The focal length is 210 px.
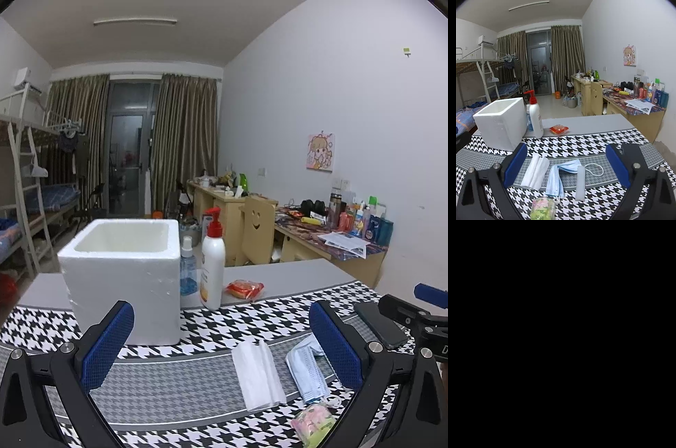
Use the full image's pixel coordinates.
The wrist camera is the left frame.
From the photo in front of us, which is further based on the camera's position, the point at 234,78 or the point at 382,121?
the point at 234,78

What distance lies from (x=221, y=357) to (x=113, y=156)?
12.936 ft

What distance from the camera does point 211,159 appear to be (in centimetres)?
378.8

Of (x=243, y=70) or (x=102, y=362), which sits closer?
(x=102, y=362)

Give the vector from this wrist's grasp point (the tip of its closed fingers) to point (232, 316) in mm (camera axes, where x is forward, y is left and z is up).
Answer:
(256, -20, -133)

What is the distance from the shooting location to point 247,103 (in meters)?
2.638

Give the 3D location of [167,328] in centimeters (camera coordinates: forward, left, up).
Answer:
(27.9, 8.5, -15.5)

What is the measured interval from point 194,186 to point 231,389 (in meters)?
2.934

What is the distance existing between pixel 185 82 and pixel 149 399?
4218 mm

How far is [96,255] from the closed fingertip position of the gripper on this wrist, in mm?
189

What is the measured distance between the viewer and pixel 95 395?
168 millimetres

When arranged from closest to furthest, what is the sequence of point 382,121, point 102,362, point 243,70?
point 102,362, point 382,121, point 243,70

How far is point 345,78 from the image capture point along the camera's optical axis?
112.3 cm

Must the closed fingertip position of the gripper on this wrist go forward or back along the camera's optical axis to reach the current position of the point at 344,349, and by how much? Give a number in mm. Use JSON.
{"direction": "back", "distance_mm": 62}

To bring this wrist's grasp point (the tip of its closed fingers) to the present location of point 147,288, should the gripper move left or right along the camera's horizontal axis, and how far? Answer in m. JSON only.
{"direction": "left", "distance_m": 0.096}

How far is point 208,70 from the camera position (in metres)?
3.310

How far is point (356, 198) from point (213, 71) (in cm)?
368.6

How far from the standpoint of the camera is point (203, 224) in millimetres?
2699

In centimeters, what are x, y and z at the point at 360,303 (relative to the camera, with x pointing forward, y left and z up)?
(41.1, -33.3, -18.5)

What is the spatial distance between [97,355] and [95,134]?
12.962 ft

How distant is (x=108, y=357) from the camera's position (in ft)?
0.226

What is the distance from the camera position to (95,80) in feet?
8.573

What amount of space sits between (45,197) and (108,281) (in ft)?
10.811

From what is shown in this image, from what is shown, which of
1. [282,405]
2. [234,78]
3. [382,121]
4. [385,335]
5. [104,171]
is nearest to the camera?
[282,405]

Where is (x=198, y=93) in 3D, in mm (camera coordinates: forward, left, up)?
(3385, 455, 2448)

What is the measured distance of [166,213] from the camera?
3.533m

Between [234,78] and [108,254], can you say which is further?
[234,78]
